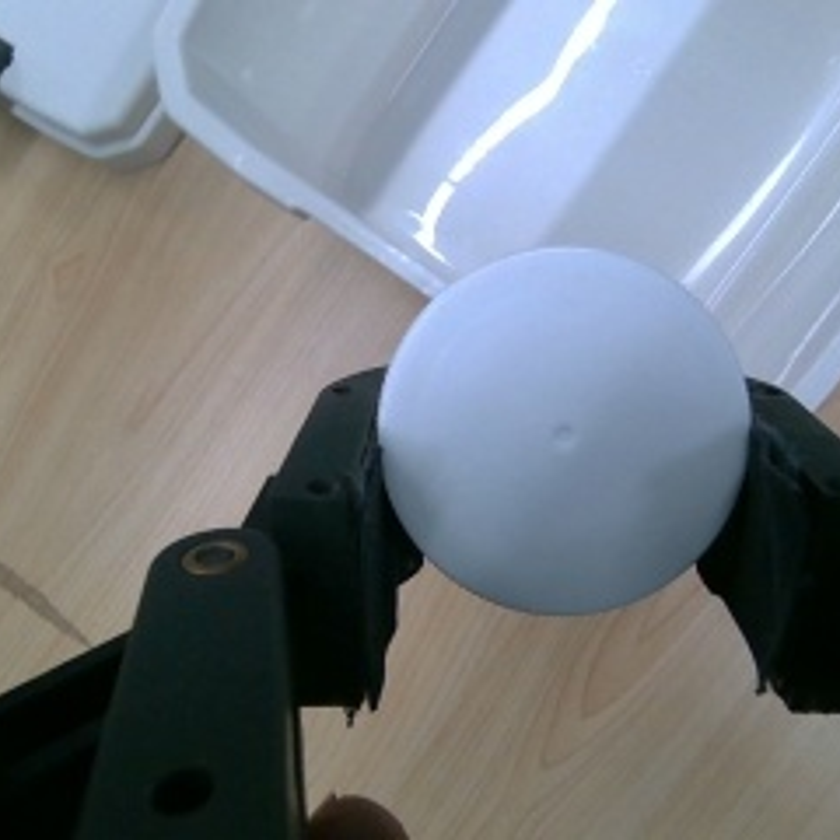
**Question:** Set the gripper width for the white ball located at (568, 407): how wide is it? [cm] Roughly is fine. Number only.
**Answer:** 4

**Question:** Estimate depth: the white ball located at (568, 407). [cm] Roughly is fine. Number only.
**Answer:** 9

